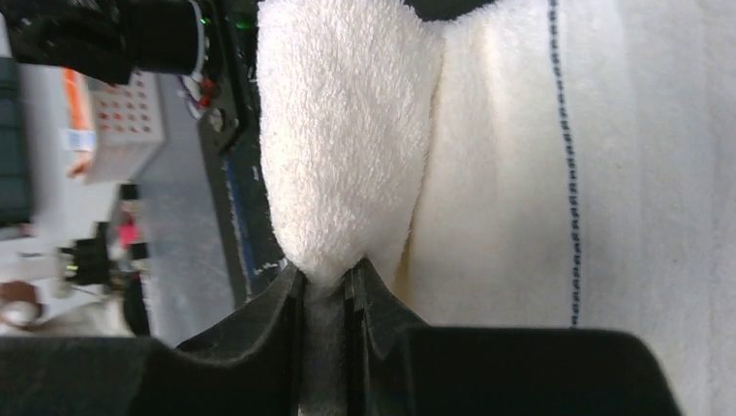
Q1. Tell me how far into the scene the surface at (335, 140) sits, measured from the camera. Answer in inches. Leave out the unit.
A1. 5.2

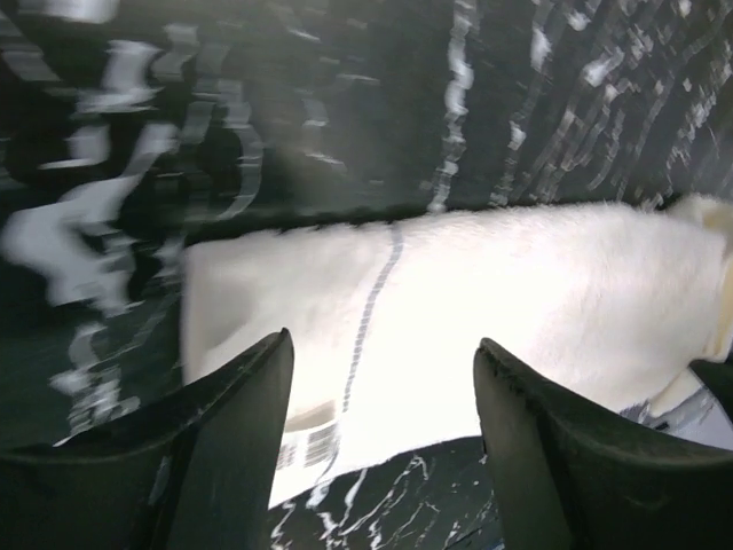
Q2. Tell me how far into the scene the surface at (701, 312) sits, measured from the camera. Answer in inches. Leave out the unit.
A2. 12.3

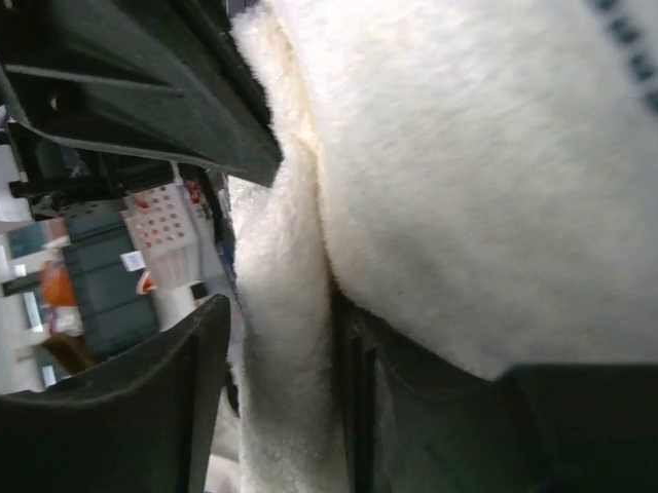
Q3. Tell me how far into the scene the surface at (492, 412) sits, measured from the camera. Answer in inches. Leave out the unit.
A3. 1.8

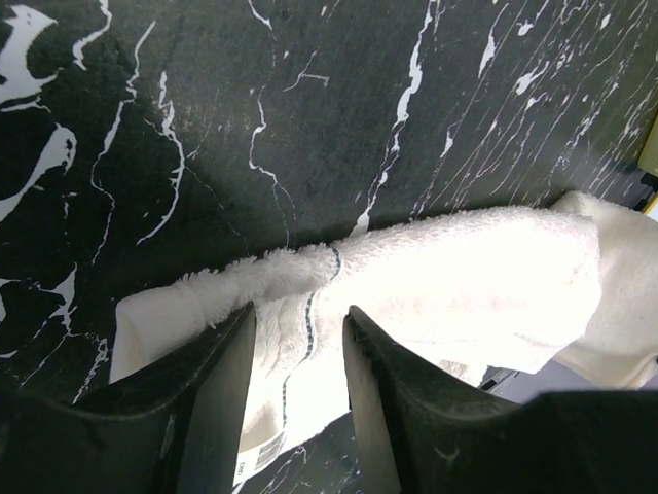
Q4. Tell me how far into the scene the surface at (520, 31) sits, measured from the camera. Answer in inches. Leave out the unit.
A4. 6.4

